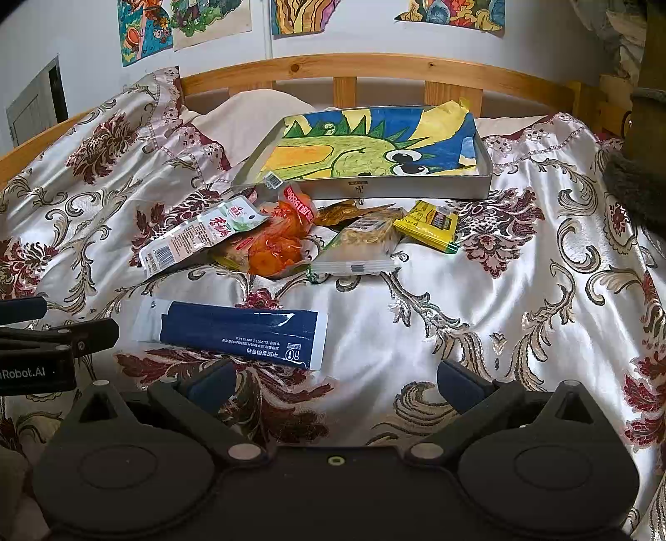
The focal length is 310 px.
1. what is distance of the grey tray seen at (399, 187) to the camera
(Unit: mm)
Roughly 360 millimetres
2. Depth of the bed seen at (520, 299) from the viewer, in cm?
Roughly 21.8 centimetres
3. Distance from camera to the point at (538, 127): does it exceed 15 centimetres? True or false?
True
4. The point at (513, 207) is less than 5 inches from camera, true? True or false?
False
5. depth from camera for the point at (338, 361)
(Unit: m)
Roughly 0.213 metres
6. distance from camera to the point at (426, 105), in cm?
Roughly 48.0 centimetres
